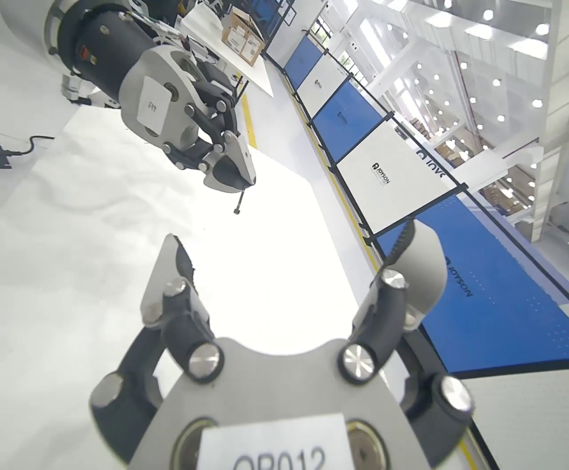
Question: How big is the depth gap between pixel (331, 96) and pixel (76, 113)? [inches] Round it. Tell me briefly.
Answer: It's 106 in deeper.

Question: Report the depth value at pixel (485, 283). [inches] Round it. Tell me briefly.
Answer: It's about 57 in away.

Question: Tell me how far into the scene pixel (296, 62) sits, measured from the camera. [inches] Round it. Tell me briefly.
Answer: Approximately 146 in.

